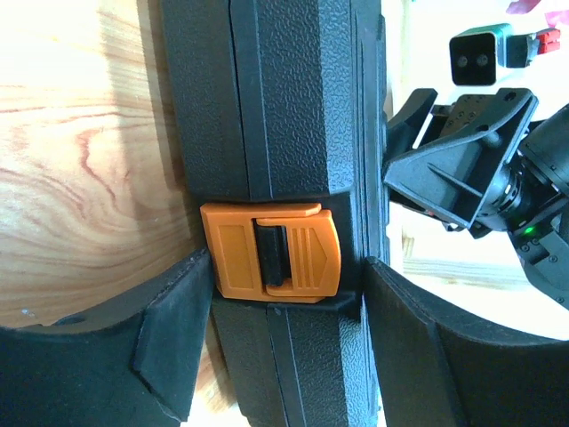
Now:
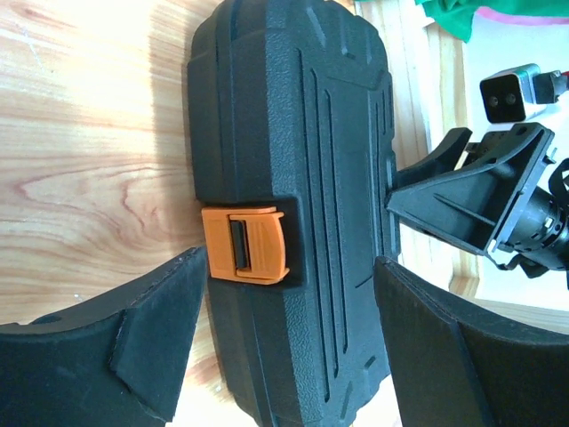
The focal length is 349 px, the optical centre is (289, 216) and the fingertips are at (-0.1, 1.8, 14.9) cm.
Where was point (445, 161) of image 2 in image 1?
[413, 124]
